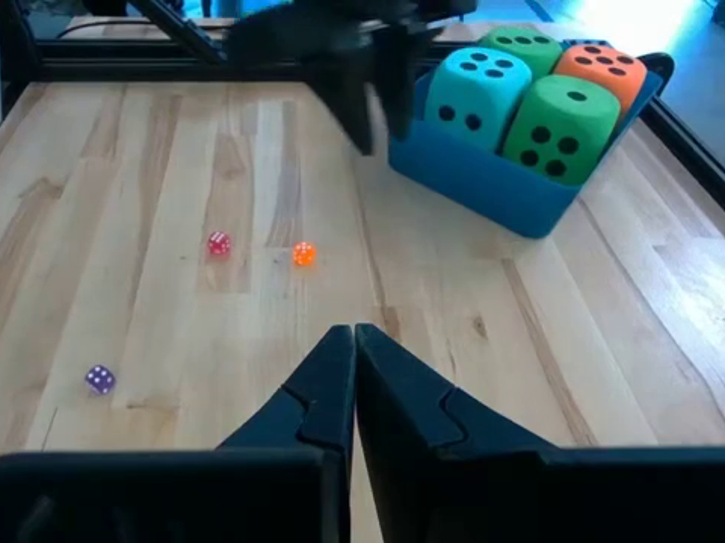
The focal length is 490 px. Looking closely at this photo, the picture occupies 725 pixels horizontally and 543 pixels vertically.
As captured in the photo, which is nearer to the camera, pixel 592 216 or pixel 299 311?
pixel 299 311

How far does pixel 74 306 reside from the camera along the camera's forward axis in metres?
0.347

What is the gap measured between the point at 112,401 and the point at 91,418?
15 mm

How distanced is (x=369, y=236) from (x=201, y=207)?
153 millimetres

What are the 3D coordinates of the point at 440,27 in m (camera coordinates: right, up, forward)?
(0.053, 0.170, 0.347)

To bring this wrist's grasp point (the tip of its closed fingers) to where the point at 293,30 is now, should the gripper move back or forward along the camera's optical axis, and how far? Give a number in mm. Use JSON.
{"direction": "forward", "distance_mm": 147}

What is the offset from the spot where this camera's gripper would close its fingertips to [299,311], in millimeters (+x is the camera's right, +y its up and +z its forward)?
(-48, -12, 258)

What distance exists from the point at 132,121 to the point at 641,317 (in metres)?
0.519

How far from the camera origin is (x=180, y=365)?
32.6 centimetres

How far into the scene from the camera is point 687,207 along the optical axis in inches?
19.64

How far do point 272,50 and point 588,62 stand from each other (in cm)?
37.8

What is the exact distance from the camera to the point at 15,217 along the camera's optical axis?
1.312 feet

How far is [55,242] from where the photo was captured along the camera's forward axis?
0.387 metres

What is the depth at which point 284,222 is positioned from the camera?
1.412ft

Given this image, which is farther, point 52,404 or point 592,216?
point 592,216

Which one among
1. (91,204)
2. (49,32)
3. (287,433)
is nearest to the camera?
(287,433)

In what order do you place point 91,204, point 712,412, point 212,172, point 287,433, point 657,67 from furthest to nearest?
1. point 657,67
2. point 212,172
3. point 91,204
4. point 712,412
5. point 287,433

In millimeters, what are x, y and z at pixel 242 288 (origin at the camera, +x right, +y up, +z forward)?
(-94, -13, 376)

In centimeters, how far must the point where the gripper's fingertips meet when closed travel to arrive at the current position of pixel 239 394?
23.2

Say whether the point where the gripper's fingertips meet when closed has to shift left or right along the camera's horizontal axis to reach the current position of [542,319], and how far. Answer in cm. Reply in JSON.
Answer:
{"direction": "right", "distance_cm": 13.6}

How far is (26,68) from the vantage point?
533mm

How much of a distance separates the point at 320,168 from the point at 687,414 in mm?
354

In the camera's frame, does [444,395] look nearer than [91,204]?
Yes

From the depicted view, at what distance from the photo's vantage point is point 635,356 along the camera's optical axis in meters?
0.374

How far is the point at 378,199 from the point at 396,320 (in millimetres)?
138

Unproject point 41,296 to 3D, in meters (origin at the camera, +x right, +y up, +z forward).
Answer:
(-0.243, -0.019, 0.350)

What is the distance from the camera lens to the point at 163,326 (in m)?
0.346
